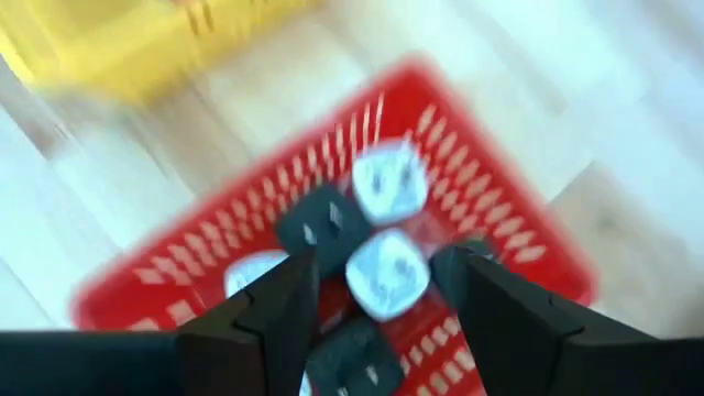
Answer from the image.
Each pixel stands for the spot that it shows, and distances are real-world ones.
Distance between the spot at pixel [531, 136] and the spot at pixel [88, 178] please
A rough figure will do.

About 235 millimetres

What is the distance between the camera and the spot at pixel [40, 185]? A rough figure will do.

About 176 millimetres

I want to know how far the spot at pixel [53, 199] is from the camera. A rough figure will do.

About 175 millimetres

